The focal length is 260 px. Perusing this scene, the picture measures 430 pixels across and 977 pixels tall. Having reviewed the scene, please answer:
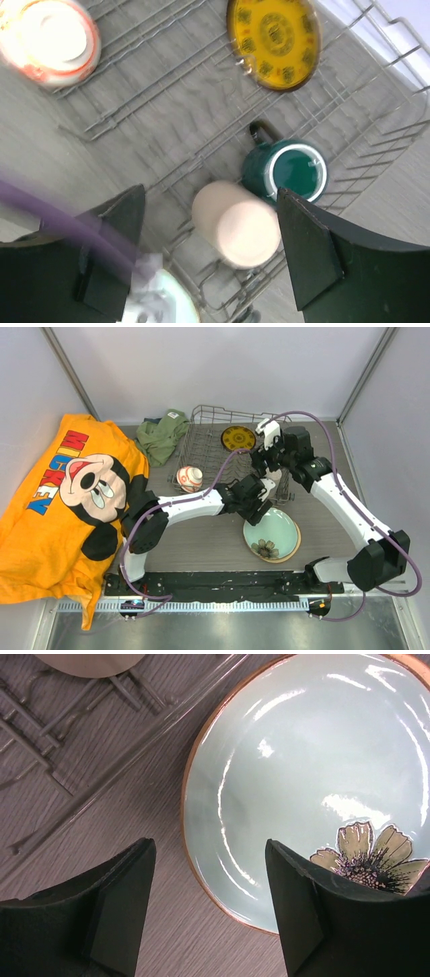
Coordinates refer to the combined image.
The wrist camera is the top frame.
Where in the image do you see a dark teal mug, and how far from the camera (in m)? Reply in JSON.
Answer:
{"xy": [289, 171], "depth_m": 0.296}

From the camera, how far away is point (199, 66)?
0.396 m

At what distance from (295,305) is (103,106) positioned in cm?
39.1

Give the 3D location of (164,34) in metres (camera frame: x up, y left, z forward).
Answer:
(0.190, 0.078, 0.394)

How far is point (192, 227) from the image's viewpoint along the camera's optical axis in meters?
0.363

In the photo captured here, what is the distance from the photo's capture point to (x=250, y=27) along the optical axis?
14.28 inches

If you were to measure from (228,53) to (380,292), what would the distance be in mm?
394

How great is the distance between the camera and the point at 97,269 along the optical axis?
8.9 centimetres

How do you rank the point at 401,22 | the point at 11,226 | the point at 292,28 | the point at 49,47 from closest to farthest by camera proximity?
the point at 49,47 → the point at 292,28 → the point at 11,226 → the point at 401,22

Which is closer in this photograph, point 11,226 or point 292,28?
point 292,28

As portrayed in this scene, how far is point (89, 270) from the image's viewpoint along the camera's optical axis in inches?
3.29

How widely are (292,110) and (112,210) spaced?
35.4 centimetres

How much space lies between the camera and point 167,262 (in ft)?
1.160

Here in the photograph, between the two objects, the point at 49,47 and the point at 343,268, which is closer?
the point at 343,268

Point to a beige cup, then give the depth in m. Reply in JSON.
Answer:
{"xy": [238, 225], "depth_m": 0.234}

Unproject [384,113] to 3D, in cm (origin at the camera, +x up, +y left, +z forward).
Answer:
(7.8, -27.6, 42.7)

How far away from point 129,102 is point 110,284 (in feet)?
1.034

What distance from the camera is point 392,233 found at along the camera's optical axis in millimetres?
404

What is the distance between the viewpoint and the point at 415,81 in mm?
444
